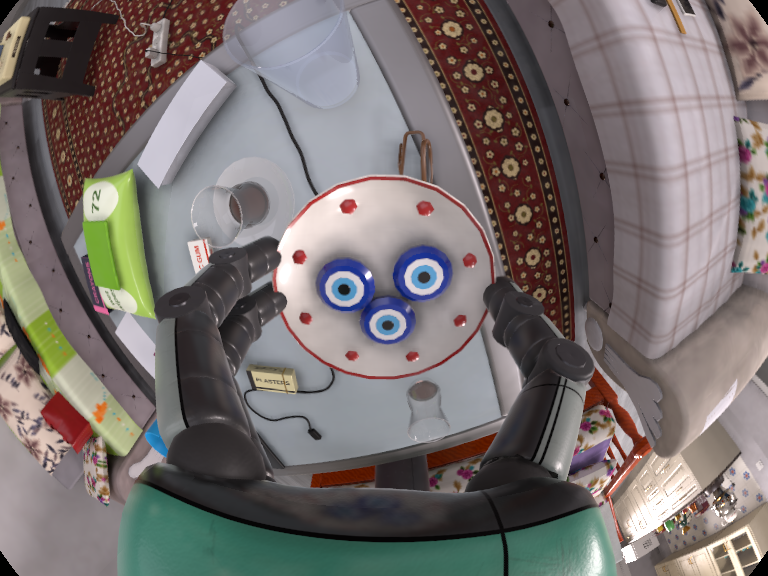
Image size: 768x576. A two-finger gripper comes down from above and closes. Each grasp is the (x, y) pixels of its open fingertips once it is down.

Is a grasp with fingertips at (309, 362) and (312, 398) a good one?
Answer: No

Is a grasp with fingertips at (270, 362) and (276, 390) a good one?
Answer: Yes

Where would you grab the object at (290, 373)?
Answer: [[272, 355], [276, 395]]

